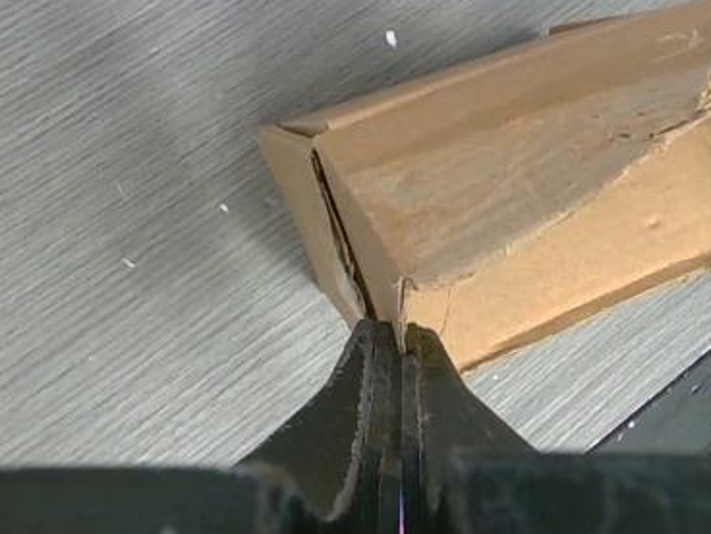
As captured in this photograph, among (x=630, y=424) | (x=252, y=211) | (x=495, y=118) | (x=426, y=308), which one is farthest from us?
(x=630, y=424)

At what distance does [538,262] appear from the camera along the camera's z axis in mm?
175

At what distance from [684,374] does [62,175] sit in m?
0.265

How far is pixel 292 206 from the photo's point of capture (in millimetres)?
240

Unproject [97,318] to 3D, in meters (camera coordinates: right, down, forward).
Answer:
(-0.082, 0.016, 0.249)

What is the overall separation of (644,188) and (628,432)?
181 mm

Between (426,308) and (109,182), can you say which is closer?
(426,308)

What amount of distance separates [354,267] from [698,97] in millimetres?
75

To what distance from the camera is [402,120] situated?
151mm

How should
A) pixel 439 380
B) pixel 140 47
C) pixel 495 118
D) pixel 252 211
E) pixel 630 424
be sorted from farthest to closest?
pixel 630 424 > pixel 252 211 > pixel 140 47 > pixel 495 118 > pixel 439 380

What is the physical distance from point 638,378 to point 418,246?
9.33 inches

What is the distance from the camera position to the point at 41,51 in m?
0.228

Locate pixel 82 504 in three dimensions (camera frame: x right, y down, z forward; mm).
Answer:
(-12, 10, 34)

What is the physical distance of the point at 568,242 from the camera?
176 mm

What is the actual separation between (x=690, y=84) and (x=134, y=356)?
0.634 ft

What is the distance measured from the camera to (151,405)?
26.0 cm

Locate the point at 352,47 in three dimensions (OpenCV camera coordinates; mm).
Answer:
(-1, -74, 255)

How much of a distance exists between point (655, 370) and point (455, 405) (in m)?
0.257

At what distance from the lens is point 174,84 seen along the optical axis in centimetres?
24.1

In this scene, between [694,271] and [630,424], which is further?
[630,424]

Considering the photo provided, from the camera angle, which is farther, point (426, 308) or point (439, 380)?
point (426, 308)

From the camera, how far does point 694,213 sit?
18.2cm

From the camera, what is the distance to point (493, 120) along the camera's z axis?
13.8 centimetres
